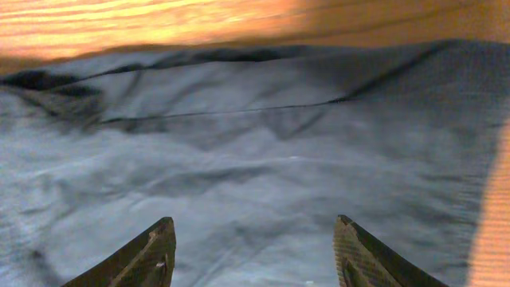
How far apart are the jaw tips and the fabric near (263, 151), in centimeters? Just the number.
11.3

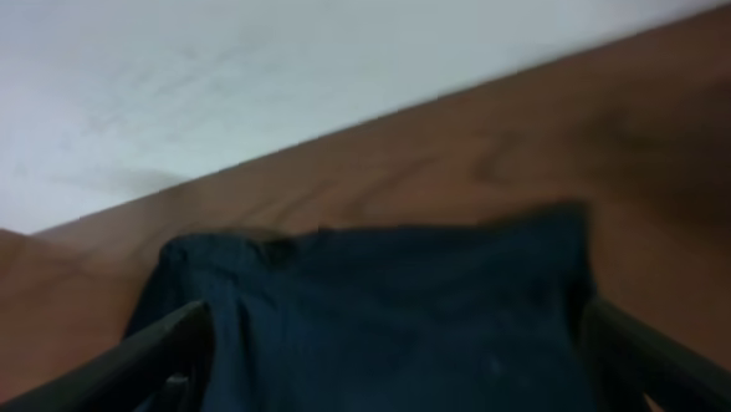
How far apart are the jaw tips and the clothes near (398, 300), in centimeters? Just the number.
23.6

